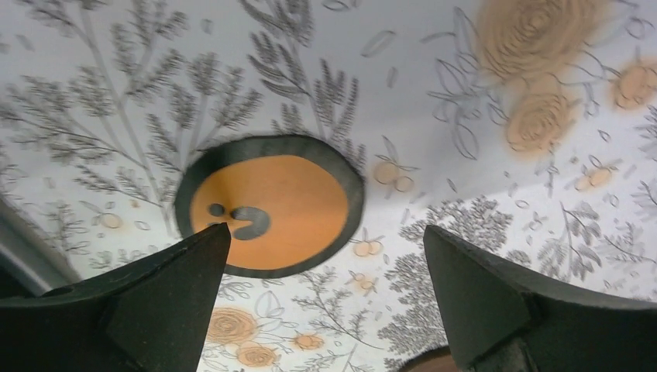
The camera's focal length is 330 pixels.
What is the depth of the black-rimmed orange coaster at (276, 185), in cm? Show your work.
Actual span: about 8.7 cm
Edge pixels: (176, 211), (363, 202)
Span in the image = sqrt((363 - 176)^2 + (211 - 202)^2) = 187 px
Distance = focal length * actual span / span in the image = 330 * 8.7 / 187 = 15.4 cm
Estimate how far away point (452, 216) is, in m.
0.17
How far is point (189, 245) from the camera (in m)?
0.11
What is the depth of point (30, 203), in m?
0.15
